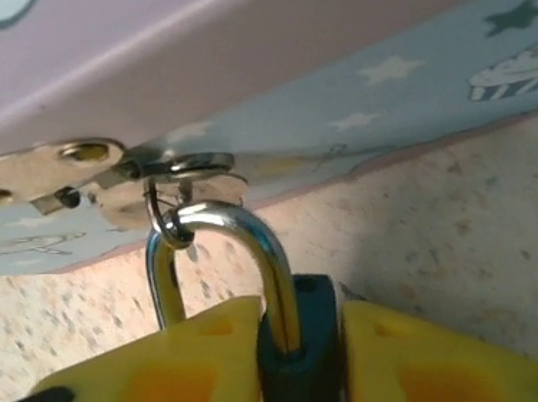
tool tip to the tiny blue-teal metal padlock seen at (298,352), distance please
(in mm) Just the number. 15
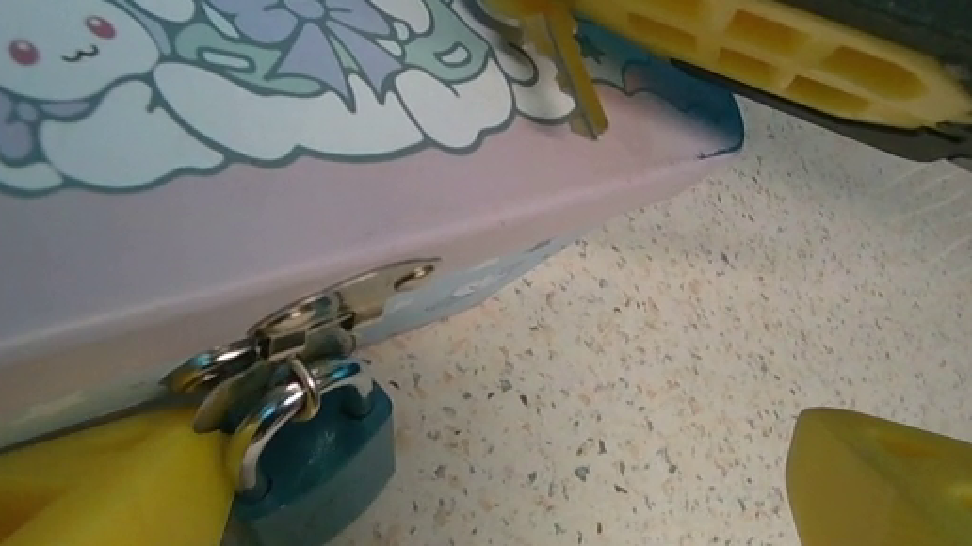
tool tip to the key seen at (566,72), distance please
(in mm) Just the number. 47
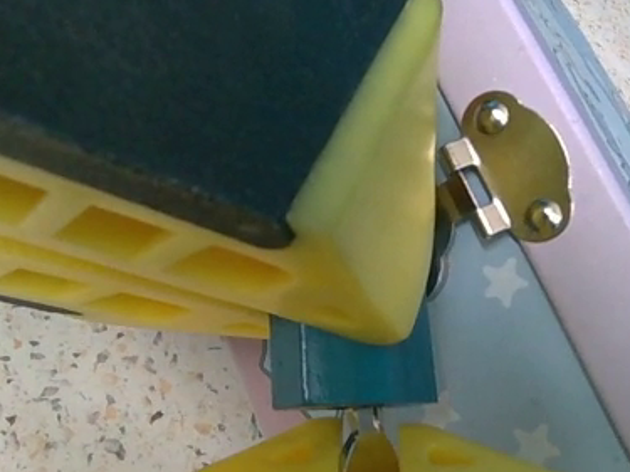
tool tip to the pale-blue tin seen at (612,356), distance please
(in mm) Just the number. 37
